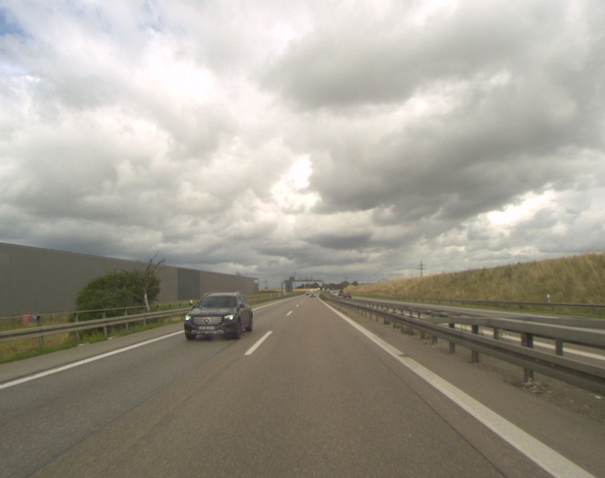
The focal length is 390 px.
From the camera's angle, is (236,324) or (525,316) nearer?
(236,324)

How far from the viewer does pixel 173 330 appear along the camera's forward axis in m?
18.1

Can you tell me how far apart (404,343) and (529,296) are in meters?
37.6

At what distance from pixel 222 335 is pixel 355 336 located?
4.83 m

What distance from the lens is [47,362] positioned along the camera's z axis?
34.3 feet

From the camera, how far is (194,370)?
335 inches

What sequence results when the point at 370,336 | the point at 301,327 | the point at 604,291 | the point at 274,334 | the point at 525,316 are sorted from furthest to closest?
the point at 604,291, the point at 525,316, the point at 301,327, the point at 274,334, the point at 370,336

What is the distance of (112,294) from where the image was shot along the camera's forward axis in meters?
25.9

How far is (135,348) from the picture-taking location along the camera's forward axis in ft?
41.6

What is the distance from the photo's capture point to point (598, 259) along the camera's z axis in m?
39.8

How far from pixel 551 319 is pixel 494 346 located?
14710mm

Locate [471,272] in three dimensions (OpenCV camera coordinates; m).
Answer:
(30.94, 6.28, 70.09)

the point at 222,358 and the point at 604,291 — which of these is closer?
the point at 222,358

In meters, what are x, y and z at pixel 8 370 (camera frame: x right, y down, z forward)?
(-7.32, 3.28, 9.42)

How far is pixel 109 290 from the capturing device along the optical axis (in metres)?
25.7

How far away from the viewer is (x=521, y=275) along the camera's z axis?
49.1 m

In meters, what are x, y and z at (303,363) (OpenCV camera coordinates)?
(0.03, 2.94, 8.83)

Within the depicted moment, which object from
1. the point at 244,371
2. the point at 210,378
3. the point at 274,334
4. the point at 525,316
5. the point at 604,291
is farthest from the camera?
the point at 604,291

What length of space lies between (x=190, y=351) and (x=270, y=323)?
9.38 meters

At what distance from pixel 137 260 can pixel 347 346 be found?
21109 millimetres

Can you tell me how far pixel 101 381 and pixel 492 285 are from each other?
56.6m

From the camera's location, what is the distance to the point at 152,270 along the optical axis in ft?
92.8
